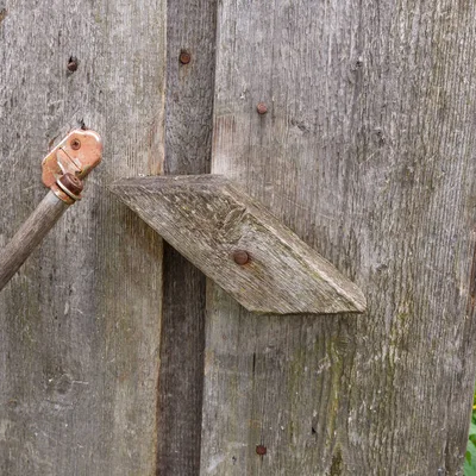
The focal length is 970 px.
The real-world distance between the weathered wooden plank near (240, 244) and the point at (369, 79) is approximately 12.7 cm.
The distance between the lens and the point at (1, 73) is 63.2 cm.
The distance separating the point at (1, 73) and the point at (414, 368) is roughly 32.7 cm.
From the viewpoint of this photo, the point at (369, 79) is 58.8 cm away.
